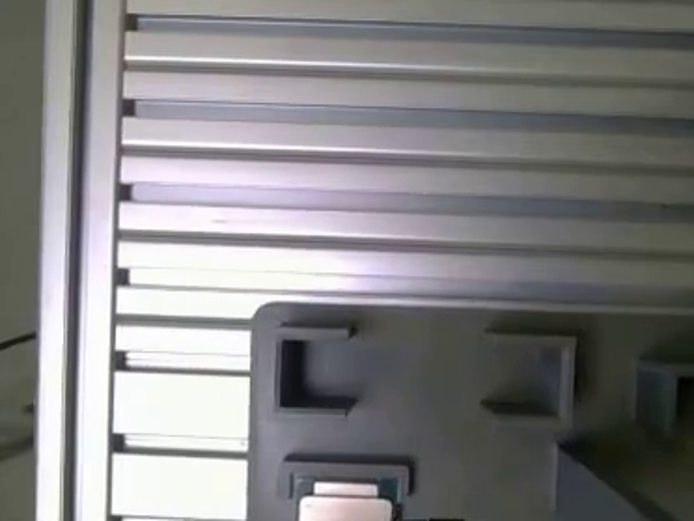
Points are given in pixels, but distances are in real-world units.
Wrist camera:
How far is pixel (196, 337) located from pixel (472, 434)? About 0.137 meters, straight-line.
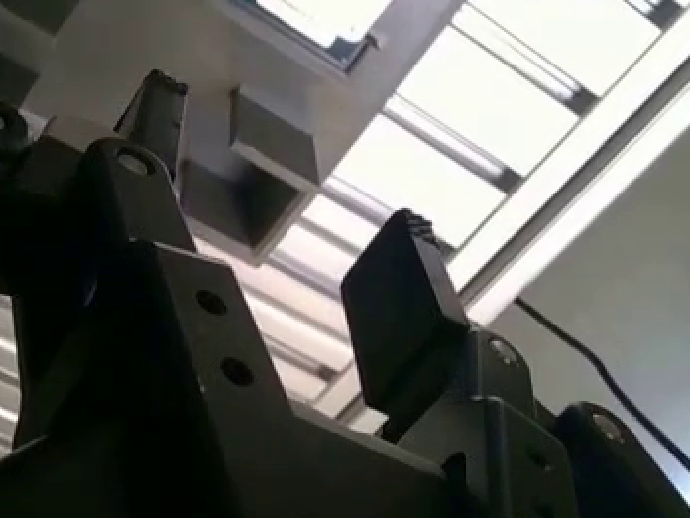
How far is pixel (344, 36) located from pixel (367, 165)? About 0.064 meters, straight-line.
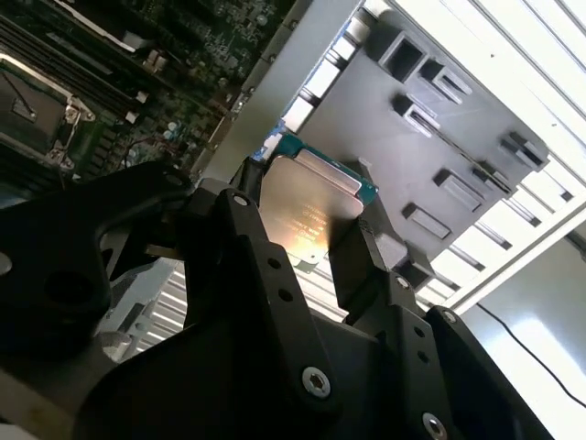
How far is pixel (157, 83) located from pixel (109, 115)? About 0.054 meters, straight-line.
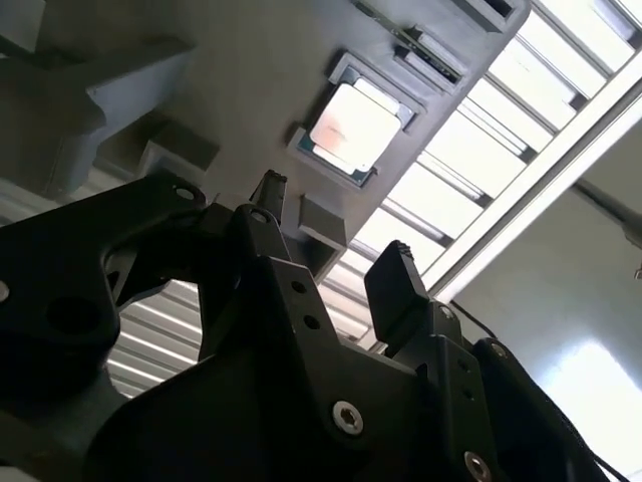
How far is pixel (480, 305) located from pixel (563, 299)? About 0.117 meters, straight-line.
